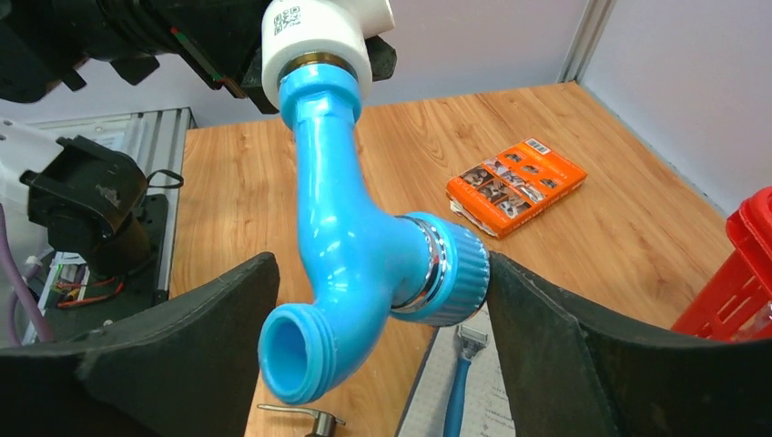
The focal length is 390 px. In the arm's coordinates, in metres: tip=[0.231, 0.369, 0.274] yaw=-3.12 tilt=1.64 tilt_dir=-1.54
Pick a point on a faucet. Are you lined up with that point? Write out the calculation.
Faucet: at (350, 255)
Where the gripper would land if it went straight down: (366, 263)
Gap right in the image ≈ -0.004 m
Gap up in the image ≈ -0.031 m, after correcting for the viewing angle (in raw pixels, the point is above the landing spot)
Image right, in the arm's axes = (cos(yaw), sin(yaw)) = (cos(-3.12), sin(-3.12)) = (-1.000, -0.022)
Image up, in the arm's axes = (-sin(yaw), cos(yaw)) = (0.022, -1.000)
Move = gap right · image right + gap up · image up = -0.004 · (-1.000, -0.022) + (-0.031) · (0.022, -1.000) = (0.003, 0.031) m
Target = tip + move = (0.231, 0.369) + (0.003, 0.031) = (0.234, 0.400) m
Length of the move = √(0.003² + 0.031²) = 0.031 m
Lined up (within 0.02 m)? 0.031 ≥ 0.02, so no
